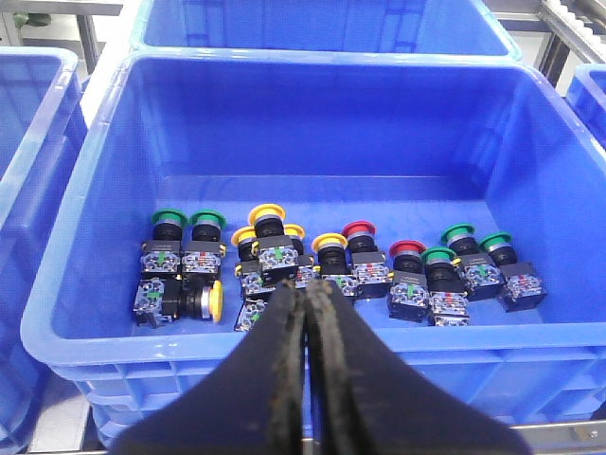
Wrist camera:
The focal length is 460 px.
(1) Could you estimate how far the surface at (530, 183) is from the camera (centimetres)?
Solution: 48.4
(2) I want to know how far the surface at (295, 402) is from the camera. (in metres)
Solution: 0.082
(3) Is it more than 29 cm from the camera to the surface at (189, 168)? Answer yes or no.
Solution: Yes
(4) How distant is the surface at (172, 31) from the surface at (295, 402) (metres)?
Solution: 0.645
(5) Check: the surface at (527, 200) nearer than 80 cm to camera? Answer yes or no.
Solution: Yes
